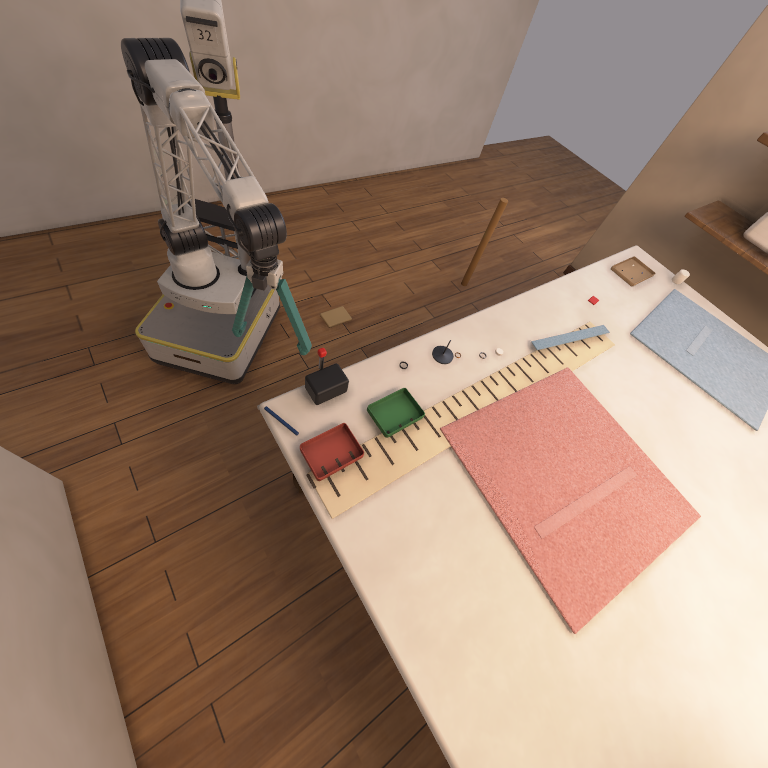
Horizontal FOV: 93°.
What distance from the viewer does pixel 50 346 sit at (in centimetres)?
196.7

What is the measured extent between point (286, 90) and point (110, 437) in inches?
98.75

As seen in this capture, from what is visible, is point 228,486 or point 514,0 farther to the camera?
point 514,0

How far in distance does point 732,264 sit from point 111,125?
3.89 meters

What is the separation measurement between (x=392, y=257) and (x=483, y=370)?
5.657 feet

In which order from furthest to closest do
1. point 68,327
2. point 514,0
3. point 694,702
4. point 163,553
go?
point 514,0 → point 68,327 → point 163,553 → point 694,702

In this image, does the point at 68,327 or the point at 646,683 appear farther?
the point at 68,327

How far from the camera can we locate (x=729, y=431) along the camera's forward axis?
61.69 inches

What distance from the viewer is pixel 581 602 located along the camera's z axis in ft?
3.51

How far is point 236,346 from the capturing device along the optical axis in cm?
185.4

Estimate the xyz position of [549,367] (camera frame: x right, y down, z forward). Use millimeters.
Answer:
(709, -71, 1561)

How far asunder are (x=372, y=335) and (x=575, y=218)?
282.0 cm

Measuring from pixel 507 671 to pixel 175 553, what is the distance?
4.492 ft

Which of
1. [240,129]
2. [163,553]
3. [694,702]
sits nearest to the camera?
[694,702]

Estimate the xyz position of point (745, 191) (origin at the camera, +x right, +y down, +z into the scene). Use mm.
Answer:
(2098, -1117, 2116)

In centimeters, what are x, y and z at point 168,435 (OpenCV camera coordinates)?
(-108.3, 25.9, 183.2)

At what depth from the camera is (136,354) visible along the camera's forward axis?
2036 mm

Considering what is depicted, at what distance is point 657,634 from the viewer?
1.07 meters

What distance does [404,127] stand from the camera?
3.27 meters

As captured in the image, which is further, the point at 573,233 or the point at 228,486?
the point at 573,233

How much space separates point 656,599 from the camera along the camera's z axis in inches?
44.46

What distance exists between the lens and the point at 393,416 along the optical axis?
4.239ft

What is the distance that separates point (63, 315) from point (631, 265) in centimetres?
328.7
